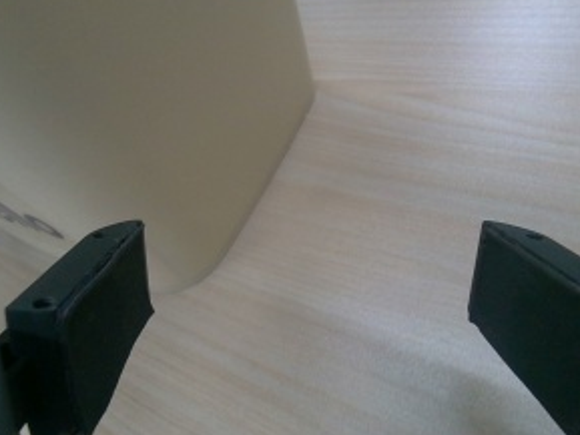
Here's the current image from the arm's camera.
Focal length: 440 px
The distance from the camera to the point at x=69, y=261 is 0.075 meters.
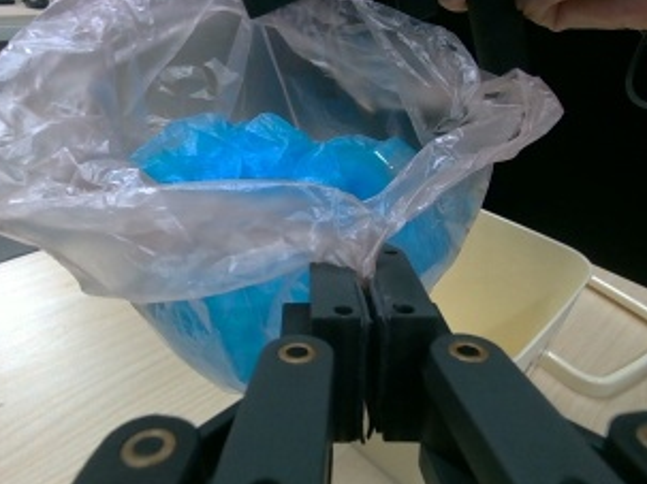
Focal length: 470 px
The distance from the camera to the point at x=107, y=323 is 0.436 meters.
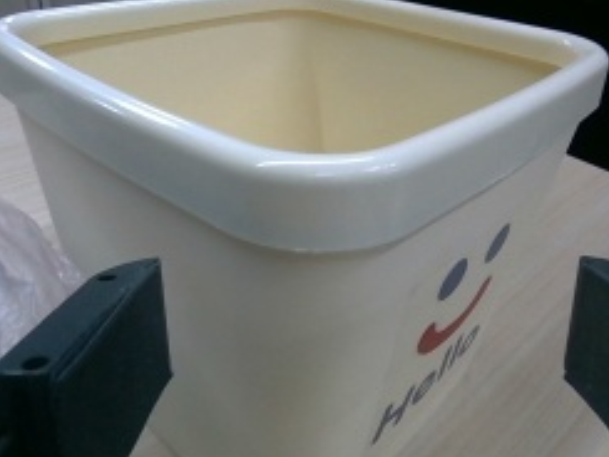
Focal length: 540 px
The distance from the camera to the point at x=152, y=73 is 0.222 meters.
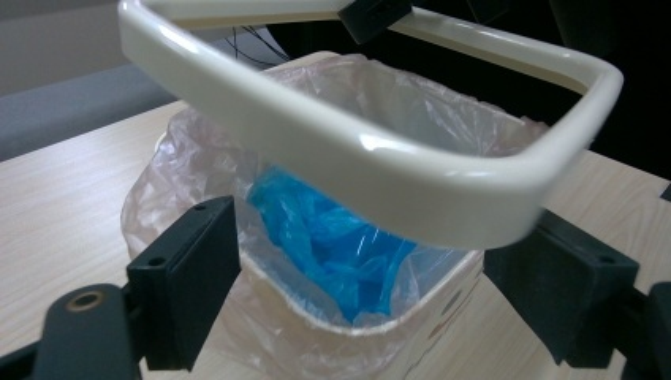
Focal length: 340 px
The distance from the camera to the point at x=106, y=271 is 0.286 meters.
